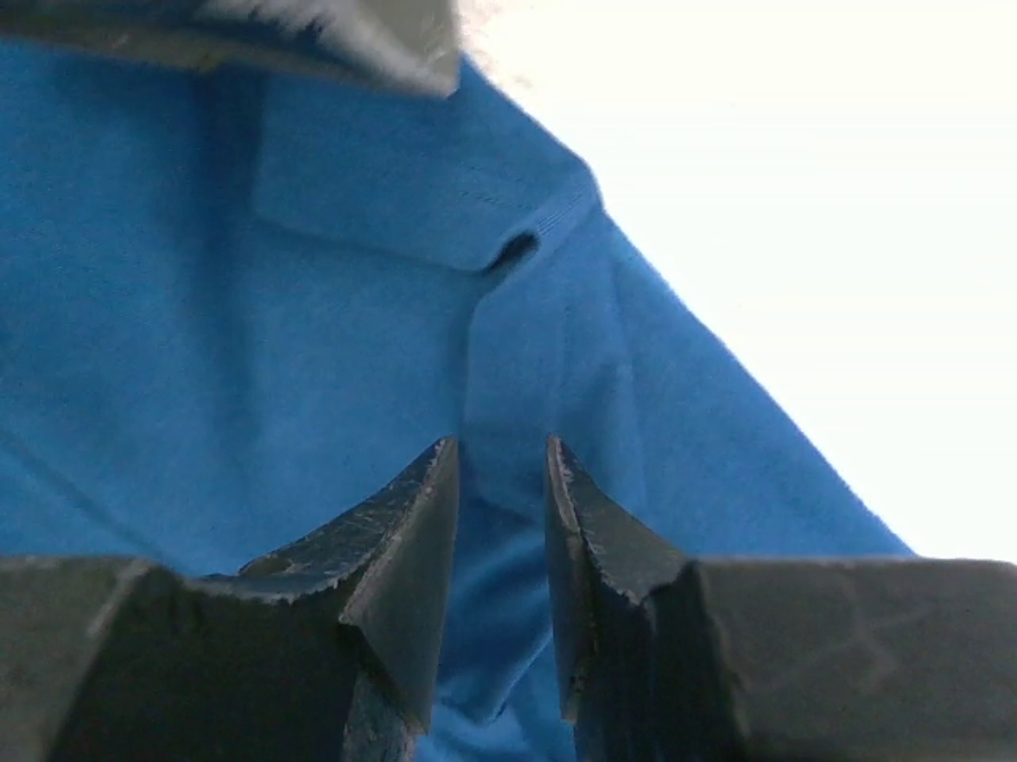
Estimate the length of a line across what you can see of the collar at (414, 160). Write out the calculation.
Actual span ≈ 8.0 cm
Endpoints: (260, 142), (593, 181)
Span in the image = √((593 - 260)² + (181 - 142)²) = 335 px
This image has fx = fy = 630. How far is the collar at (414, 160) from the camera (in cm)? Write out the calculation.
Distance = focal length · actual span / span in the image = 630 · 8.0 / 335 = 15.0 cm
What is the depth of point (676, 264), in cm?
17.0
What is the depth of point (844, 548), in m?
0.178
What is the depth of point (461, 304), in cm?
15.5
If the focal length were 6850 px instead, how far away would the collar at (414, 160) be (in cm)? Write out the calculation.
Distance = focal length · actual span / span in the image = 6850 · 8.0 / 335 = 163.6 cm
